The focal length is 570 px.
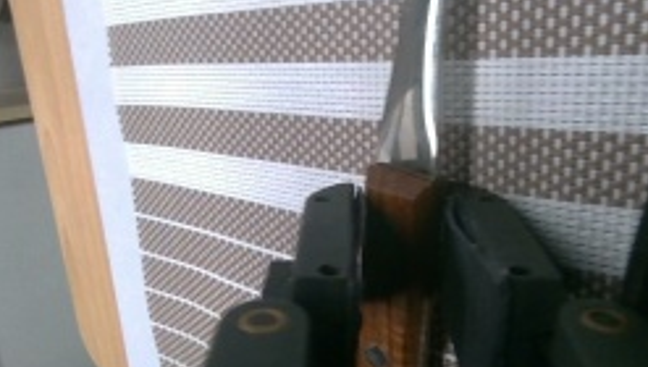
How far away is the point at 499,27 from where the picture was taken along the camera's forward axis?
9.1 cm

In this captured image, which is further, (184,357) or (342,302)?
(184,357)

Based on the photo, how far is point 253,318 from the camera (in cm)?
7.0

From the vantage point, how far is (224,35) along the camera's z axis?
0.14m

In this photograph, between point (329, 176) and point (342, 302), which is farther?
point (329, 176)

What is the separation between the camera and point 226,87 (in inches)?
5.53

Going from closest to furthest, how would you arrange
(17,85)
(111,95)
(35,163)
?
1. (111,95)
2. (35,163)
3. (17,85)

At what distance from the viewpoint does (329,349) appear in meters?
0.07

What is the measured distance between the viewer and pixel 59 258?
45.65 inches

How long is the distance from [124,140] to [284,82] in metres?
0.07

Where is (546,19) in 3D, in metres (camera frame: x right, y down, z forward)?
(0.034, -0.025, 0.086)

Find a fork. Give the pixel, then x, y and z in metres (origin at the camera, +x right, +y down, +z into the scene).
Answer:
[413, 85], at (0.014, -0.015, 0.088)

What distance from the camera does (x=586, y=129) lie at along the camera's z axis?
85 mm

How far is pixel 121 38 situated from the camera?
6.55 inches

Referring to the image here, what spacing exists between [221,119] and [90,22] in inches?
2.49

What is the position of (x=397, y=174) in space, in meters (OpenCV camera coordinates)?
(0.012, -0.001, 0.091)

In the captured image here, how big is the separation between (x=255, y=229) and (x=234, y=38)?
0.05 m
